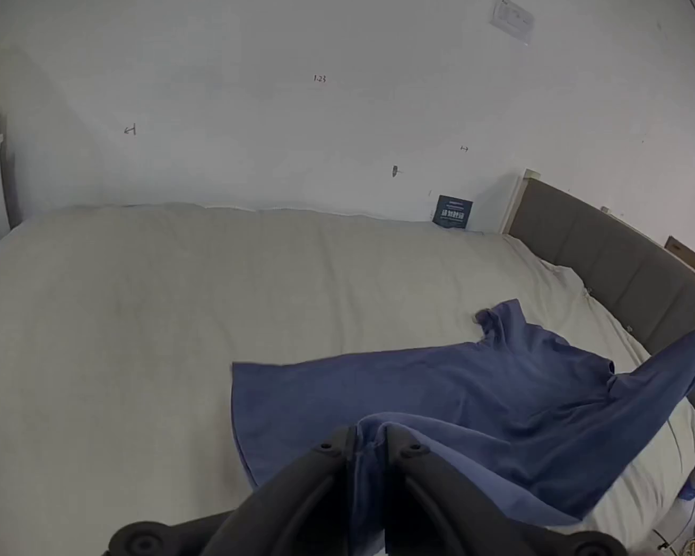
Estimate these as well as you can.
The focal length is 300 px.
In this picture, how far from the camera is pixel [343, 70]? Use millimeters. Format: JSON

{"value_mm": 866}

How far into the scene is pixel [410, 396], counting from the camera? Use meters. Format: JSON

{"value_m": 0.378}

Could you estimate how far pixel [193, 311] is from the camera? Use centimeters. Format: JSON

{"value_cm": 46.7}

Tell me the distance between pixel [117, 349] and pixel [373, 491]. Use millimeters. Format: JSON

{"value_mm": 446}

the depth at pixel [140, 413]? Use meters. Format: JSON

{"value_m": 0.288}

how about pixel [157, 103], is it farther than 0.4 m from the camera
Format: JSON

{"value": true}

